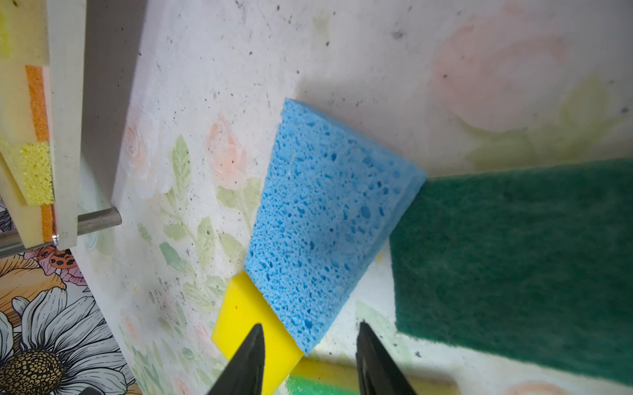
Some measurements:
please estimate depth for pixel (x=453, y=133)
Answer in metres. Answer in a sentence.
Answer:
From the viewpoint of this photo, pixel (x=453, y=133) is 0.094 metres away.
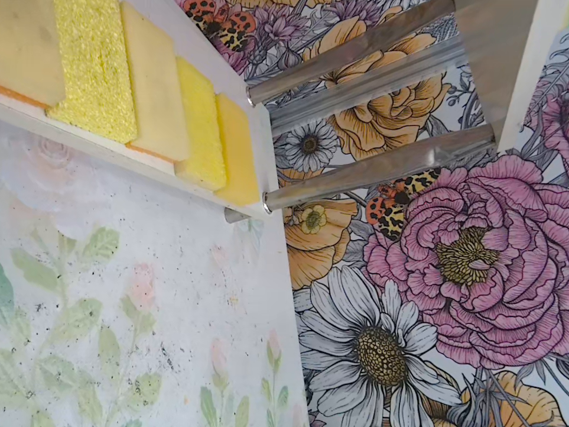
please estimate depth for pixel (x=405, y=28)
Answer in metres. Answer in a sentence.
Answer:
From the viewpoint of this photo, pixel (x=405, y=28) is 0.552 metres away.
